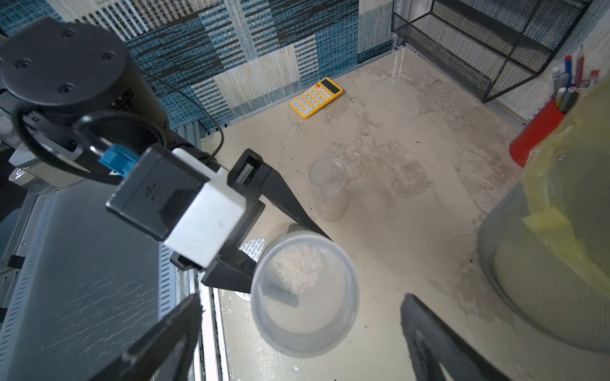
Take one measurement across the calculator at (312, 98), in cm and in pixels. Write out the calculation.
Actual span ≈ 13.9 cm
Edges: (296, 111), (335, 83)
Span in pixels = sqrt((335 - 296)^2 + (111 - 83)^2) = 48 px
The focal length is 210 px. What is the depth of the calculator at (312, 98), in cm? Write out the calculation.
Distance from the camera = focal length * actual span / span in pixels = 210 * 13.9 / 48 = 60.8 cm
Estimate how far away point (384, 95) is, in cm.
59.2
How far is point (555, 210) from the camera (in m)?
0.20
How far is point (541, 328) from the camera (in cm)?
30.2
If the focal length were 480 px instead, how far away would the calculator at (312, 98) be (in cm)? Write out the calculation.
Distance from the camera = focal length * actual span / span in pixels = 480 * 13.9 / 48 = 139.0 cm
